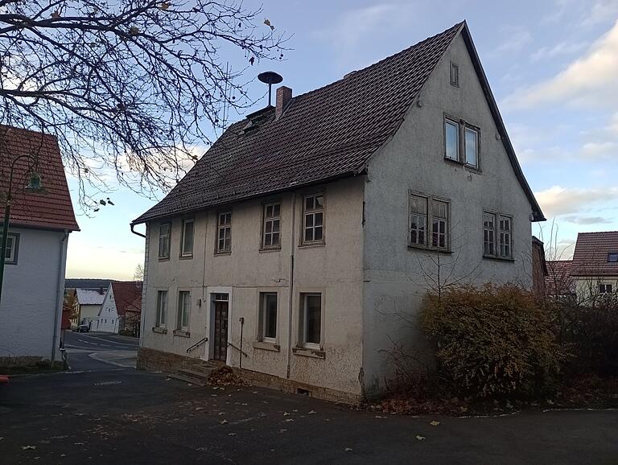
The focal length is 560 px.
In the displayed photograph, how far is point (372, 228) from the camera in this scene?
13.3m

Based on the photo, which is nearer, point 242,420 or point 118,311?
point 242,420

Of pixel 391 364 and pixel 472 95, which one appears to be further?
pixel 472 95

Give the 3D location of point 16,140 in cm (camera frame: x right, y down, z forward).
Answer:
(-490, -154, 946)

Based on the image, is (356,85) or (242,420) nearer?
(242,420)

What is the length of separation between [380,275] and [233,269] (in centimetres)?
571

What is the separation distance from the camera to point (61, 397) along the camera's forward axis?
14.5 meters

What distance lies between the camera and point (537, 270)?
20.3 meters

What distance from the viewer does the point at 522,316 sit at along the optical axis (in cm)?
1273

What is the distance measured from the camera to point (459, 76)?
16125mm

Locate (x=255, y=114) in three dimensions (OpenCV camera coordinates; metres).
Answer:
(-2.13, -4.69, 22.45)

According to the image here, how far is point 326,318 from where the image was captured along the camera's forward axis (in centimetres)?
1380

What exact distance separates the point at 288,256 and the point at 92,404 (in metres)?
6.04

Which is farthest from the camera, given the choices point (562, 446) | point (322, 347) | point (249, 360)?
point (249, 360)

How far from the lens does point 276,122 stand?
66.9 feet

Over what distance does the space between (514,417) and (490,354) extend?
1.31 metres

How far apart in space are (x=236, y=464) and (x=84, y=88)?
575cm

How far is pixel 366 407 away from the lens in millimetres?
12422

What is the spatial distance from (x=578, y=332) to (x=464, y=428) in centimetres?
633

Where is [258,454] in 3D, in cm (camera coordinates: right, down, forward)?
(-78, 344, 872)

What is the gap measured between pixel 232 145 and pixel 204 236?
4700mm

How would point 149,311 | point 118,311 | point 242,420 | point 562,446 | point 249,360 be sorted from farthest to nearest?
point 118,311, point 149,311, point 249,360, point 242,420, point 562,446

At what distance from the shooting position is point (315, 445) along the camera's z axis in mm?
9281
